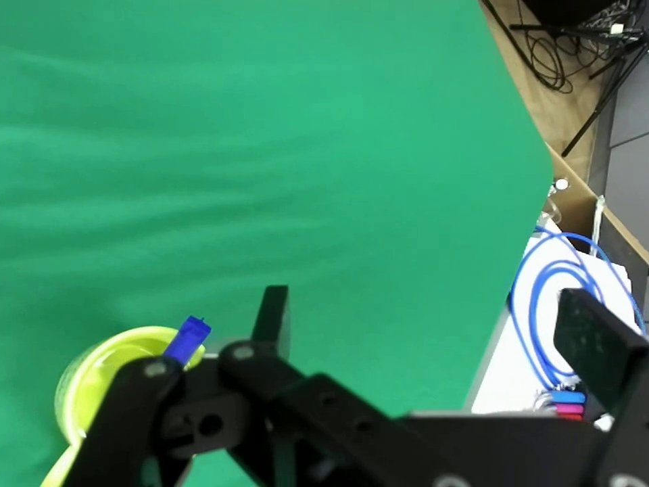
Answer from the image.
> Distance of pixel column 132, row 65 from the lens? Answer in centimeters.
Somewhere near 42.5 cm.
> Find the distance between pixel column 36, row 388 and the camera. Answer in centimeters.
33.7 cm from the camera.
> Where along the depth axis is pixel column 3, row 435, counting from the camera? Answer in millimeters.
322 mm, roughly.
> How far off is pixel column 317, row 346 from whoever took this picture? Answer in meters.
Depth: 0.455 m.
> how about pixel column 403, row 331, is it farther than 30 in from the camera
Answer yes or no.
No.
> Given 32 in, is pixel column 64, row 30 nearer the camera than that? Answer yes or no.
Yes.
